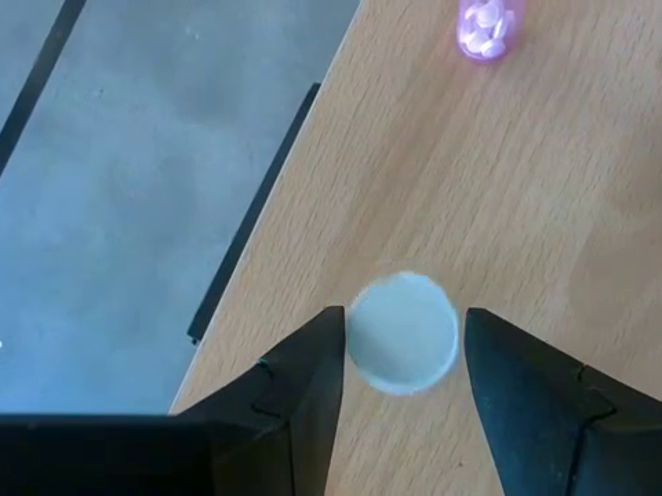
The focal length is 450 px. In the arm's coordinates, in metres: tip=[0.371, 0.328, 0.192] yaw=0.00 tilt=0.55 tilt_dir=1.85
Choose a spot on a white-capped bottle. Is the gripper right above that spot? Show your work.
White-capped bottle: at (402, 332)
Going straight down, the gripper lands at: (413, 329)
Offset right in the image: about -0.002 m
Offset up in the image: about -0.001 m
Image right, in the arm's axes = (cos(yaw), sin(yaw)) = (cos(0.00), sin(0.00)) = (1.000, 0.000)
Image up, in the arm's axes = (-sin(yaw), cos(yaw)) = (0.000, 1.000)
Move = offset right * image right + offset up * image up = -0.002 * (1.000, 0.000) + (-0.001) * (0.000, 1.000) = (-0.002, -0.001) m
Goal = tip + move = (0.371, 0.328) + (-0.002, -0.001) = (0.369, 0.327) m
Distance to move = sqrt((-0.002)^2 + (-0.001)^2) = 0.002 m
Lined up (within 0.02 m)? 0.002 < 0.02, so yes
